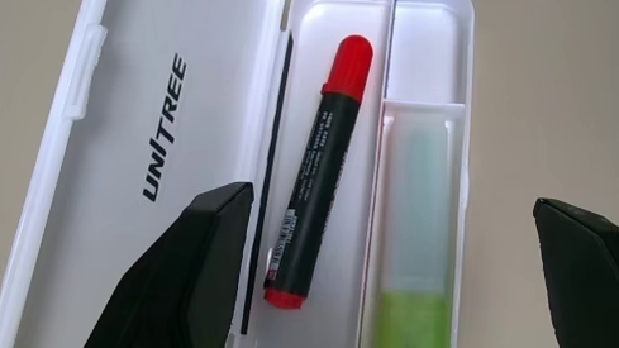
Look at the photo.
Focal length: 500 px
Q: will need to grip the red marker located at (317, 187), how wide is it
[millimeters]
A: roughly 16 millimeters
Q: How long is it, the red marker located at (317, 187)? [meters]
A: roughly 0.125 meters
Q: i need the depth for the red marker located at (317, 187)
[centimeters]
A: roughly 20.8 centimeters
